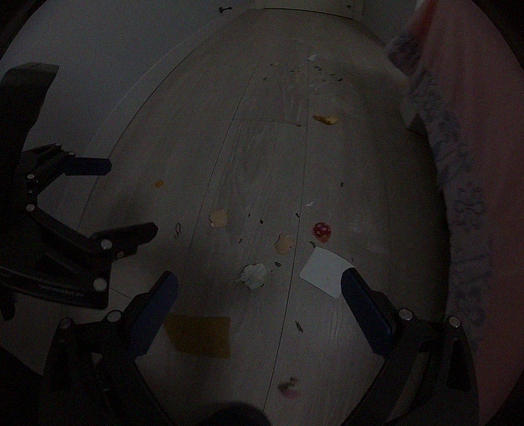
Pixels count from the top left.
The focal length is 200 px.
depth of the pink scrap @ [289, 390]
about 221 millimetres

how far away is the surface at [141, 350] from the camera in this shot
about 64 millimetres

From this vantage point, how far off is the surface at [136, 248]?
about 114 millimetres

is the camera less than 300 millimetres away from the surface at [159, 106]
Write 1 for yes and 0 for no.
0

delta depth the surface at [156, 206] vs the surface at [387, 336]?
about 291 millimetres

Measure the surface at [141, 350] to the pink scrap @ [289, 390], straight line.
about 279 millimetres

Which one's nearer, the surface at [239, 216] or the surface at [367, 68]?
the surface at [239, 216]

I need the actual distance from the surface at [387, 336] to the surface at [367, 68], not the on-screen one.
about 863 millimetres

